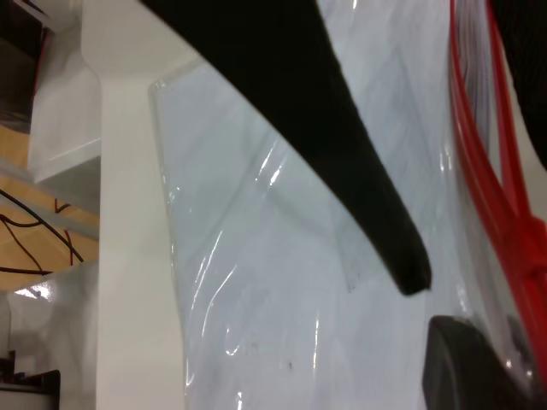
(1) How far is pixel 272,192 located from the bag at 256,282?
A) 10.5cm B) 5.1cm
Solution: B)
(2) I want to know how far pixel 91,371 is from pixel 133,184.
A) 65.5cm B) 39.1cm
Solution: B)
(3) Depth to the bag at 256,282, please.
A) 27.4cm B) 43.5cm
Solution: A)
